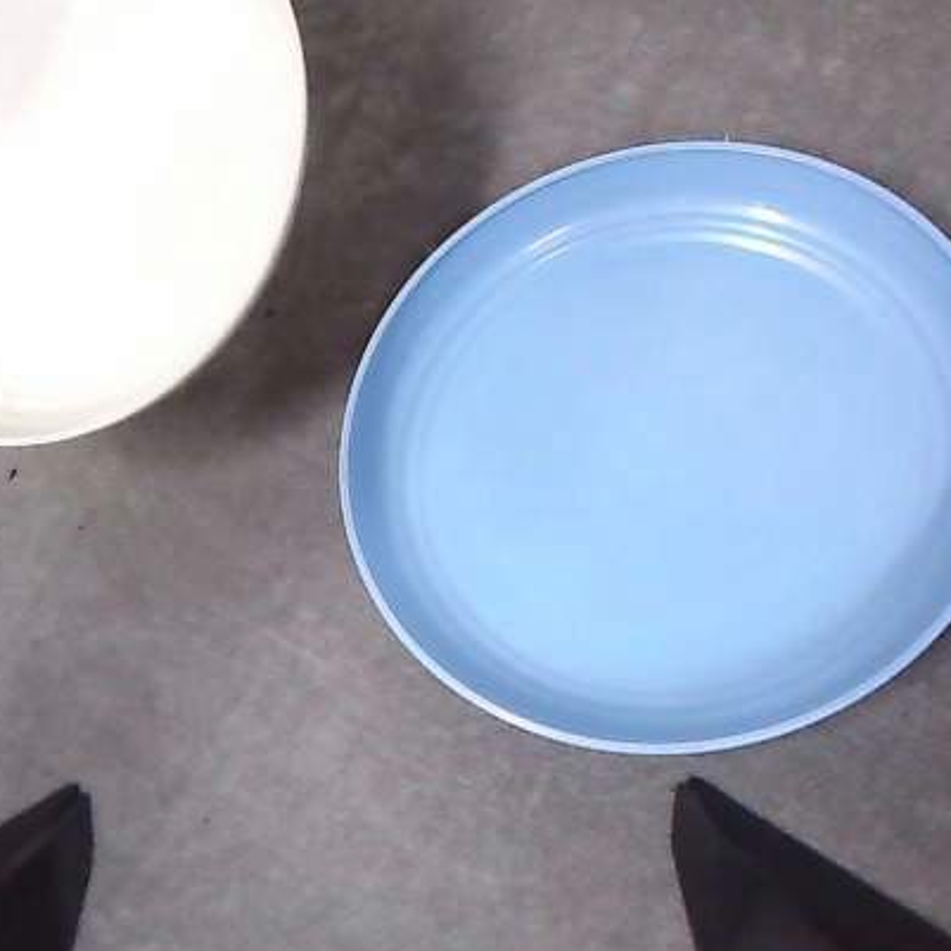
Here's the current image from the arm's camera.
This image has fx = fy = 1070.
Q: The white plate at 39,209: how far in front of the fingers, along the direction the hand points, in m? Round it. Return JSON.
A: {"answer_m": 0.30}
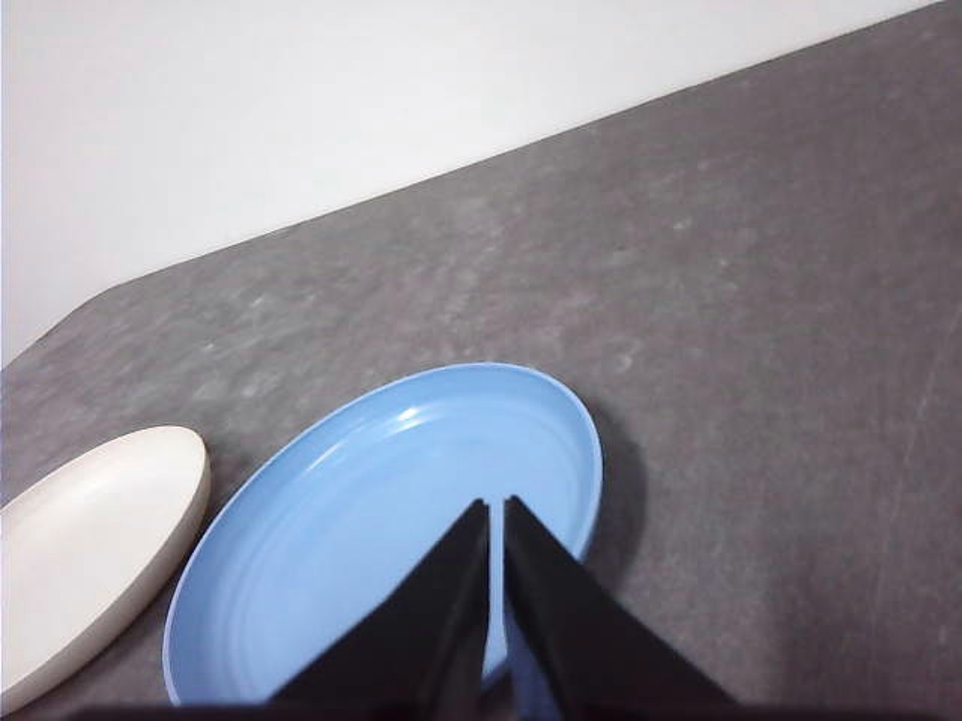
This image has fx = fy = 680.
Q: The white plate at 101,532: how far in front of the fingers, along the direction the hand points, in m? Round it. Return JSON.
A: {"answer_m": 0.24}
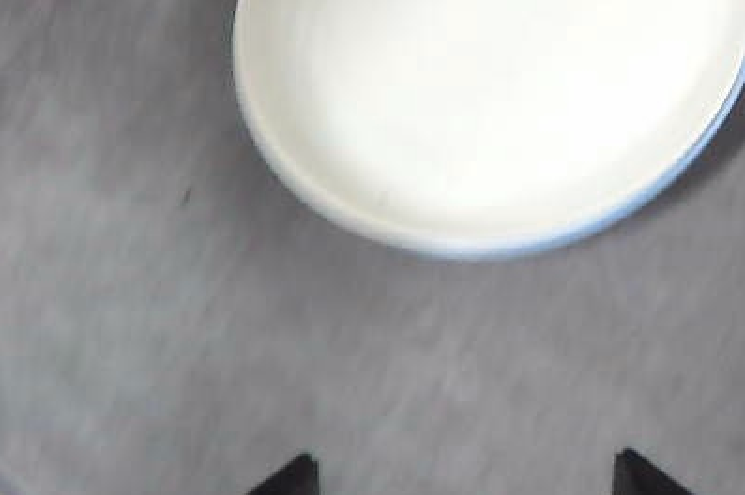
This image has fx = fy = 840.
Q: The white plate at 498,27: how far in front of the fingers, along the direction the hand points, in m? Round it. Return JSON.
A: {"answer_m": 0.26}
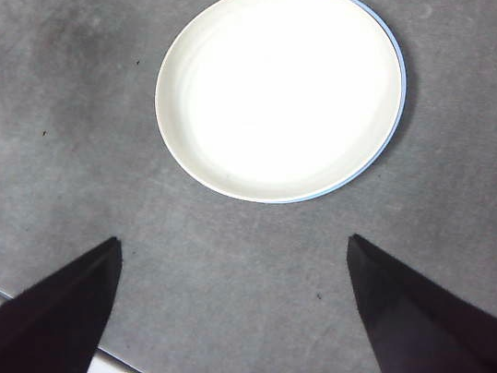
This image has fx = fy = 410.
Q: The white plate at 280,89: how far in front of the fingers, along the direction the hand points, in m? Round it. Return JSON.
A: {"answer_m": 0.27}
